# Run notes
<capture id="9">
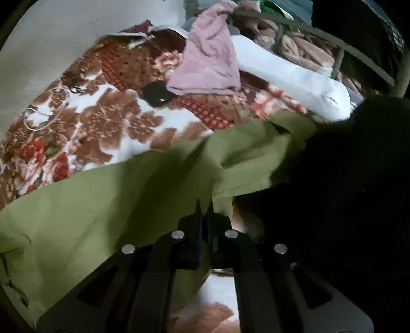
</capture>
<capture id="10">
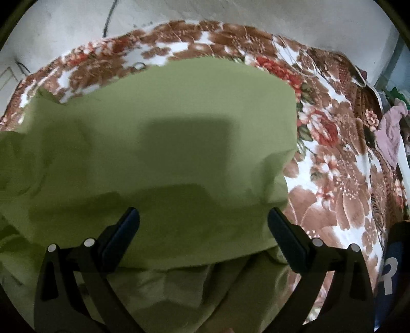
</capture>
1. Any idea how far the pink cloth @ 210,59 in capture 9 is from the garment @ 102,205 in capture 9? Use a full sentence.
Between the pink cloth @ 210,59 in capture 9 and the garment @ 102,205 in capture 9, the distance is 42.4 centimetres.
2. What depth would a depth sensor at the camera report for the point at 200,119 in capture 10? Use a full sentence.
The distance between the lens and the point at 200,119 in capture 10 is 15.7 centimetres.
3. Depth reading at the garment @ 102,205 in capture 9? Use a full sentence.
The range from the camera to the garment @ 102,205 in capture 9 is 17.4 centimetres.
